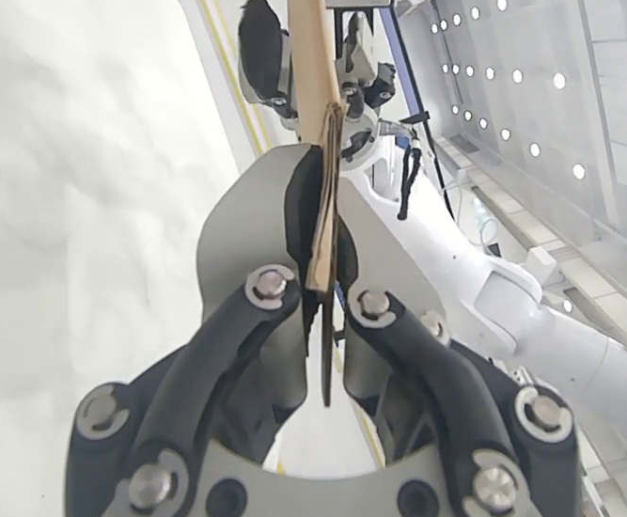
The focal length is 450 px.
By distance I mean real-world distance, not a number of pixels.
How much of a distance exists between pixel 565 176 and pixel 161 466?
705.8 cm

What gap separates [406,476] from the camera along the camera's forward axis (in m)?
0.067

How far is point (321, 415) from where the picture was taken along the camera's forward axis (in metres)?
2.844

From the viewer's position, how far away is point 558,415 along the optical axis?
74 millimetres

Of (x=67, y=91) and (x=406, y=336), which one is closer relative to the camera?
(x=406, y=336)

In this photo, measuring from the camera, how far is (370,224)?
115 mm

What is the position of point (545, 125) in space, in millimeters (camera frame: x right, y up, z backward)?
(3324, 1870, -6079)

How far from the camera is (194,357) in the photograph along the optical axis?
0.262 ft

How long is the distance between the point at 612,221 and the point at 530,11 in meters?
2.938

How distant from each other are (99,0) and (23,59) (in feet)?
0.494

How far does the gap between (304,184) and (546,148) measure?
23.412 feet

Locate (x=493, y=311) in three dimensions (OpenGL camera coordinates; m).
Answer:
(0.206, -0.061, -0.524)

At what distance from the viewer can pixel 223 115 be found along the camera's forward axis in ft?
8.486

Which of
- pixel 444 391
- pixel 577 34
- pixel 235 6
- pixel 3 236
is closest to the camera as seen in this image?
pixel 444 391

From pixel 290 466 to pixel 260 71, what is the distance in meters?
2.235

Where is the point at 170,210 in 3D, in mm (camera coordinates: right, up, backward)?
(-144, 49, -457)

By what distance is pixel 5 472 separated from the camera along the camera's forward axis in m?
0.233

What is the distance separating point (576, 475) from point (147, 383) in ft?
0.229

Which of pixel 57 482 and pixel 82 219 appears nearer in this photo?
pixel 57 482

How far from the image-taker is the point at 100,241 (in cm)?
34.2

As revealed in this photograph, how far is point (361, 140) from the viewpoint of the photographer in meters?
0.352

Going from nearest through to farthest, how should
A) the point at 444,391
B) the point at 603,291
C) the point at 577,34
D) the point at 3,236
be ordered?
the point at 444,391 → the point at 3,236 → the point at 577,34 → the point at 603,291

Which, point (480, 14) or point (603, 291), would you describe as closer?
point (603, 291)
